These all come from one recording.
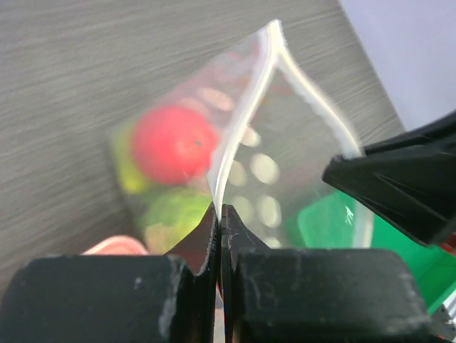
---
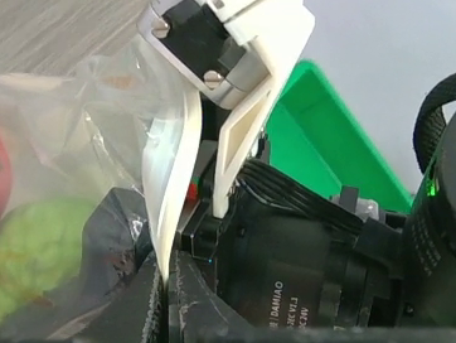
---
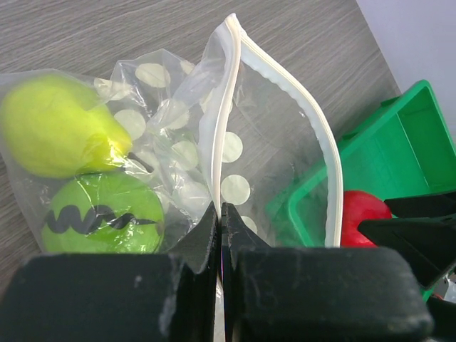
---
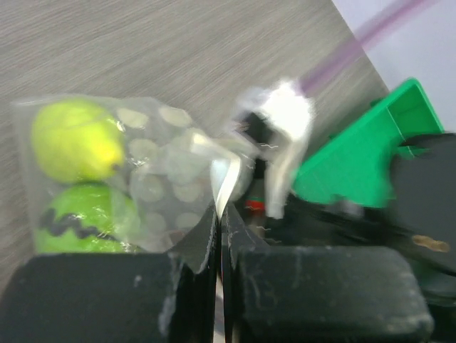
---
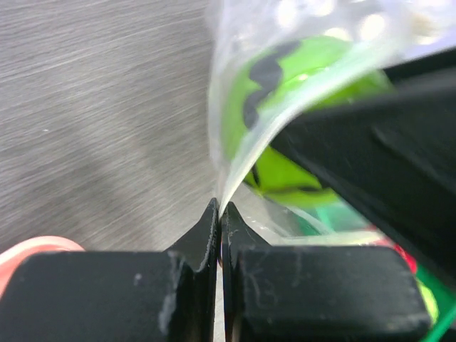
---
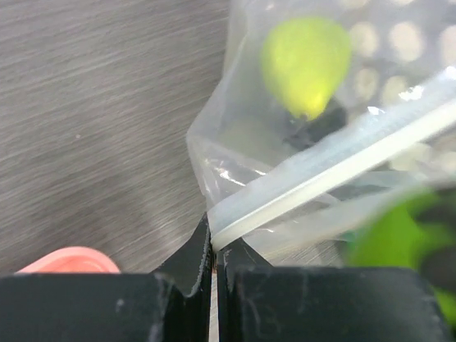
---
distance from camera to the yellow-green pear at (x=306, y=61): 21 cm
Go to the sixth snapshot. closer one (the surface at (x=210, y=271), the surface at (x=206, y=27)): the surface at (x=210, y=271)
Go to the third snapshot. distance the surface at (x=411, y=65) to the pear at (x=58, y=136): 60 cm
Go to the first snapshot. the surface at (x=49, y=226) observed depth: 33 cm
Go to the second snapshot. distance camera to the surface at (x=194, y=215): 15 cm
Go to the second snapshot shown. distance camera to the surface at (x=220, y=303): 10 cm
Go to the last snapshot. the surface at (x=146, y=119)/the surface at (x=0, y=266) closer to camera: the surface at (x=0, y=266)
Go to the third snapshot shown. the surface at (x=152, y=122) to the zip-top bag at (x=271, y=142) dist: 16 cm
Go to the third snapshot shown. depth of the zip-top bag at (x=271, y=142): 36 cm
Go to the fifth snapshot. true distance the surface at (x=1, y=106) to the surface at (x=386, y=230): 30 cm
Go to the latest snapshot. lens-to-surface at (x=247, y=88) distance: 23 cm
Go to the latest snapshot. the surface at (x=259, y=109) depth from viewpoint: 23 cm
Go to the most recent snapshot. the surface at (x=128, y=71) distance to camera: 31 cm
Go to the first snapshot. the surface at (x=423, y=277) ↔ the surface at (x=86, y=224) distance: 59 cm
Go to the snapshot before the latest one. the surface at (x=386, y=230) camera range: 9 cm
